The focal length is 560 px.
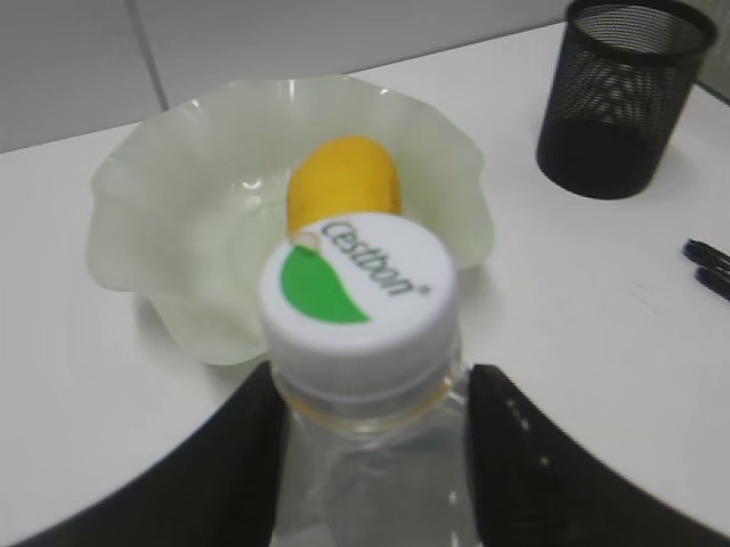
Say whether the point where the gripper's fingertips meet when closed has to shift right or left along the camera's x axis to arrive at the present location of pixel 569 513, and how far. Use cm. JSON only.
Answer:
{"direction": "right", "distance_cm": 2.2}

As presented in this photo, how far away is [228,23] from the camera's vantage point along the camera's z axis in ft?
1.33

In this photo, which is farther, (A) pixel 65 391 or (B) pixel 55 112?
(B) pixel 55 112

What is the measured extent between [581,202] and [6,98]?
0.39 metres

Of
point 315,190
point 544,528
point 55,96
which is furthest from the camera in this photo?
point 55,96

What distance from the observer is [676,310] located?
0.30m

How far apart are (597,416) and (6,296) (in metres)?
0.31

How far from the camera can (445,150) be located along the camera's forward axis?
1.041ft

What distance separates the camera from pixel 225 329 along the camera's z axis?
27.7cm

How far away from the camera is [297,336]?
0.08 metres

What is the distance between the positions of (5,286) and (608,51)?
35.6 centimetres

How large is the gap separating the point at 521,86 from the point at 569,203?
0.14 meters

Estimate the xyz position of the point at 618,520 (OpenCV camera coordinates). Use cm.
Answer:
(2.9, 3.1, 6.6)

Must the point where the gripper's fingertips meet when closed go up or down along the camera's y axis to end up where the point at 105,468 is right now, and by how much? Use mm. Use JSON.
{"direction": "down", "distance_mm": 59}

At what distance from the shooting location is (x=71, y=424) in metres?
0.26

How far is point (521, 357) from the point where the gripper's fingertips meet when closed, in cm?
17.9

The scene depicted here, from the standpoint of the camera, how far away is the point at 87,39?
1.233 feet

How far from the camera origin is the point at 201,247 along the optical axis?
330 millimetres

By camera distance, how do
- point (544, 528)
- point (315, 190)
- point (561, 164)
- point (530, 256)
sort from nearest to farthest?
point (544, 528) → point (315, 190) → point (530, 256) → point (561, 164)

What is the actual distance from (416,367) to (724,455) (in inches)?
9.27

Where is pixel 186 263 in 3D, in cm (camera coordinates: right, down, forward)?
(-9.9, 0.6, 31.2)

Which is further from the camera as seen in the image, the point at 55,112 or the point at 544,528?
the point at 55,112

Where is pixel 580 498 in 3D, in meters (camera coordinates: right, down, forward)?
(0.027, 0.031, 0.071)

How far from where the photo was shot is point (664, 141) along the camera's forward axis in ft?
1.12

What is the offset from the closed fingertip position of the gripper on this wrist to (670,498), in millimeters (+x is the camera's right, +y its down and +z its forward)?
(123, 66, 114)

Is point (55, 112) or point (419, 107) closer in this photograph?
point (419, 107)

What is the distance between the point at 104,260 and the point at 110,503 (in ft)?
0.71
